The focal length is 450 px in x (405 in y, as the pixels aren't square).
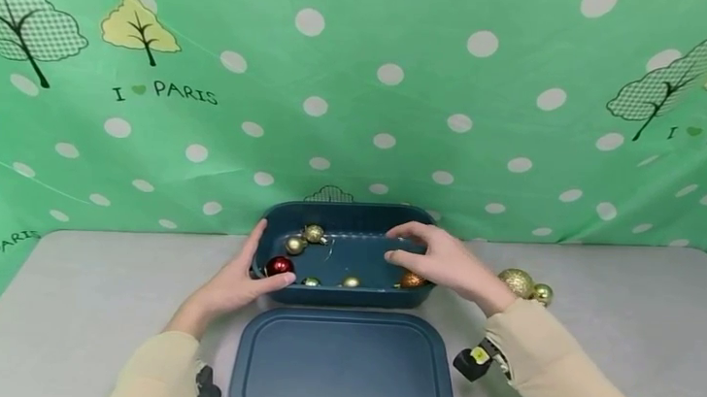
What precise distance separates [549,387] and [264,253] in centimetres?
39.4

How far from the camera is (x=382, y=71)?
0.455m

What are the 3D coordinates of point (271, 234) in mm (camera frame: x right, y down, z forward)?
(-122, 59, 662)

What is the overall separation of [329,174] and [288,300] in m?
0.190

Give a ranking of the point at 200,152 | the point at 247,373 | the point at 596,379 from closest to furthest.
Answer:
1. the point at 596,379
2. the point at 247,373
3. the point at 200,152

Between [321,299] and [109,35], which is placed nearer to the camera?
[109,35]

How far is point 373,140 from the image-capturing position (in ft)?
1.775

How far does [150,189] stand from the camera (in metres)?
0.581

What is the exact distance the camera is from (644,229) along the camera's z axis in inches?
26.14

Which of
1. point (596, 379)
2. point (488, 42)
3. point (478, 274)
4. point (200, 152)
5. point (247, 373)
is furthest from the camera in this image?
point (200, 152)

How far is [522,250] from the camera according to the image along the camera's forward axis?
0.687m

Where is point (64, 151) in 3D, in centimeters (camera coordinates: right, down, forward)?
(-35.2, -6.3, 53.3)

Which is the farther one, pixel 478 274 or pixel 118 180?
pixel 118 180

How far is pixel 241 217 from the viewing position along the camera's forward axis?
0.654 m

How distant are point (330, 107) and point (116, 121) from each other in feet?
0.791

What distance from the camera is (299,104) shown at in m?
0.496

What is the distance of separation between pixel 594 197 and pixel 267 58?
17.80 inches

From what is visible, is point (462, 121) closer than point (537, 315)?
No

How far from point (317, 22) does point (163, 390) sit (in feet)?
1.280

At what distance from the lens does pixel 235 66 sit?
1.478 ft

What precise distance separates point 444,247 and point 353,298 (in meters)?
0.161

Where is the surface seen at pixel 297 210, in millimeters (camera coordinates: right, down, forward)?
(-86, 21, 684)

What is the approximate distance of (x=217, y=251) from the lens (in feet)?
2.139
